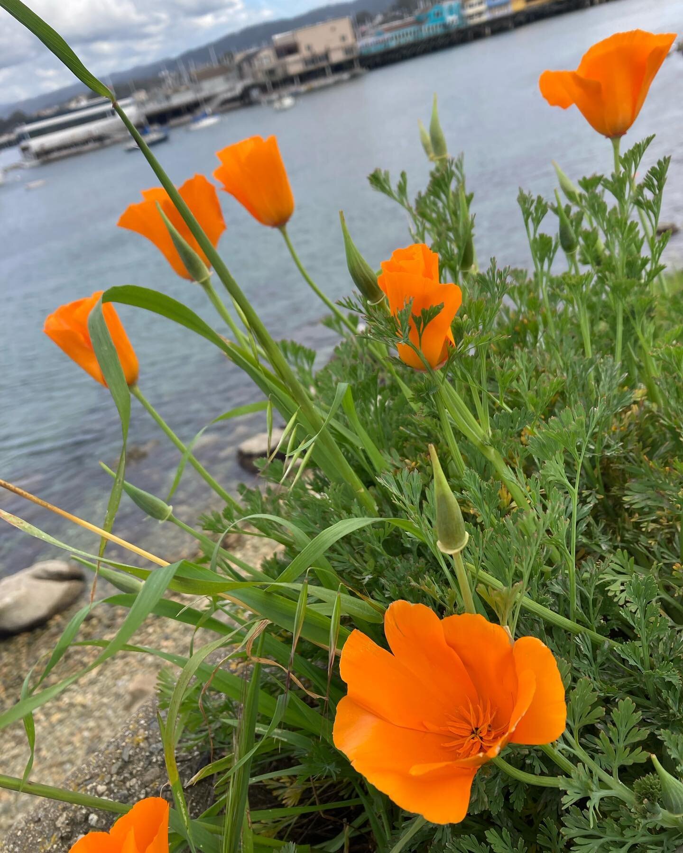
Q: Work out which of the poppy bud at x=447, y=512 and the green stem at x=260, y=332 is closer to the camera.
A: the poppy bud
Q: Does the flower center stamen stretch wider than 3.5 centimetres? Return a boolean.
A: false
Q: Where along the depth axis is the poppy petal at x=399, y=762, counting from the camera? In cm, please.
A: 26.6 centimetres
